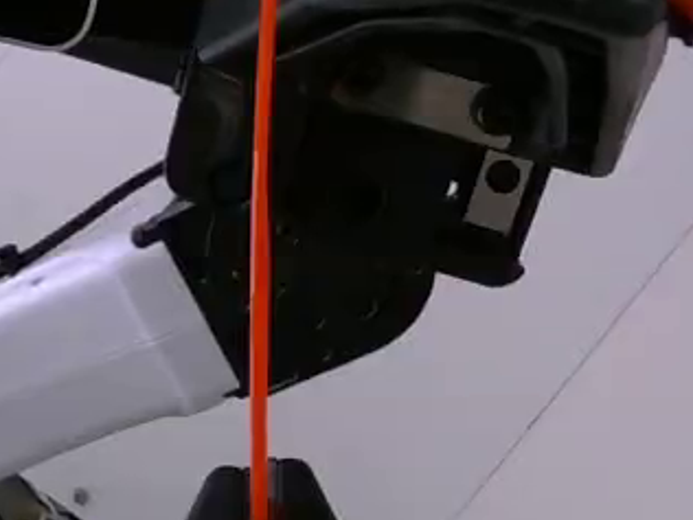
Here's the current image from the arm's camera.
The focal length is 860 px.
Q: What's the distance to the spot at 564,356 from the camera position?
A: 84.1 centimeters, roughly.
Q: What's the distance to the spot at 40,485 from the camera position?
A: 80.1 centimeters, roughly.
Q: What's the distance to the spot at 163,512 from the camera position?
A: 82.1 centimeters, roughly.
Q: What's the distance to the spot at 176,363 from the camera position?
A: 23.2 centimeters, roughly.
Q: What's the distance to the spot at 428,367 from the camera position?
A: 82.9 centimeters, roughly.
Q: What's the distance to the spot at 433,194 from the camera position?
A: 16.0 centimeters, roughly.
